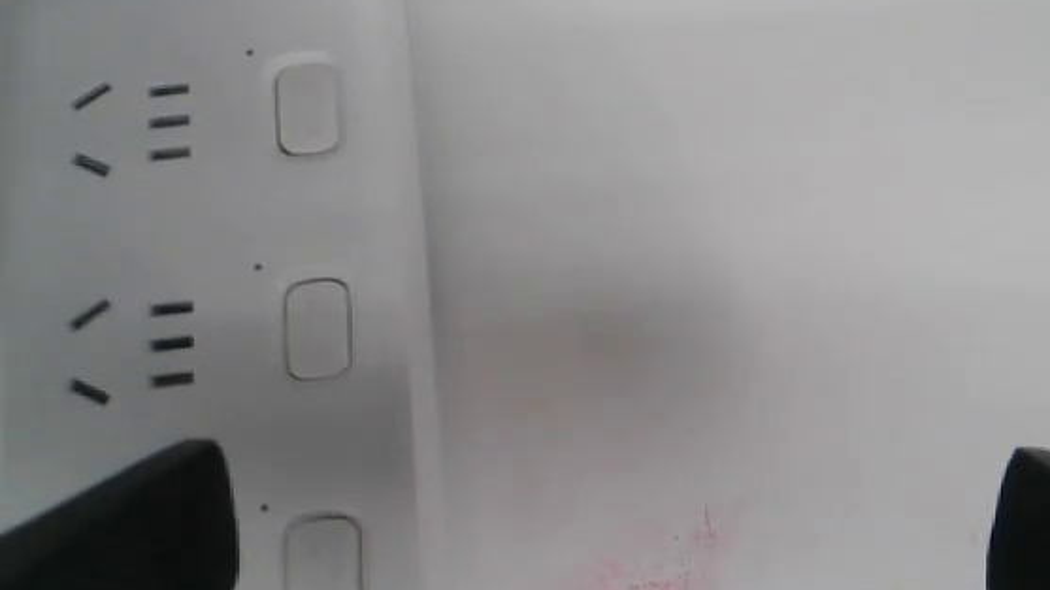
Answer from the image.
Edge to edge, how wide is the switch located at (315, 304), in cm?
1.1 centimetres
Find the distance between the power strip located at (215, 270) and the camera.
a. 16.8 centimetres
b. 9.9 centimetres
a. 16.8 centimetres
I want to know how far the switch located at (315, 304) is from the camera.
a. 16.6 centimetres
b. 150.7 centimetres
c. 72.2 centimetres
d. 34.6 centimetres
a. 16.6 centimetres
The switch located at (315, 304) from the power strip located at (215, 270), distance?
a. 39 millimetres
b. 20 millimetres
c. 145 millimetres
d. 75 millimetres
b. 20 millimetres
